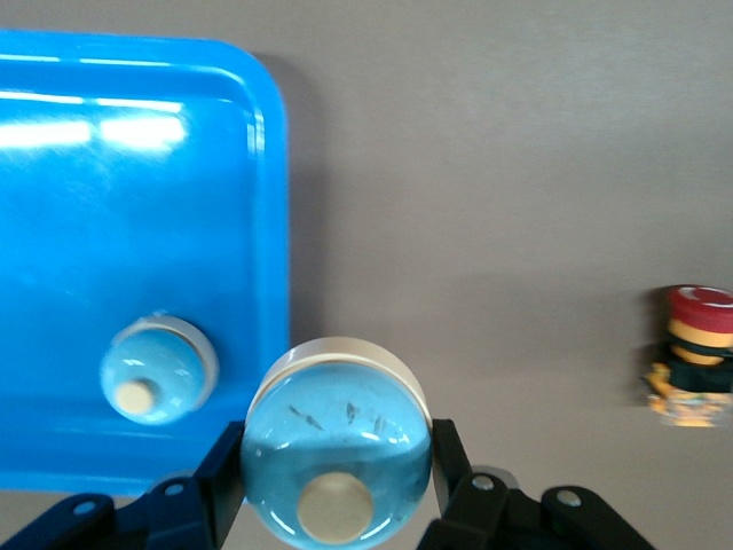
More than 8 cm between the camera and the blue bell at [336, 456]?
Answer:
Yes.
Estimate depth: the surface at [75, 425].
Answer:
About 29.9 cm.
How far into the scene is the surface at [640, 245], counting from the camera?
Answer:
About 25.3 cm.
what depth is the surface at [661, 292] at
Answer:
About 26.0 cm.
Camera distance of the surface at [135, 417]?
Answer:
About 24.9 cm.
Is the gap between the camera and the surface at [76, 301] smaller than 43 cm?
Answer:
Yes.
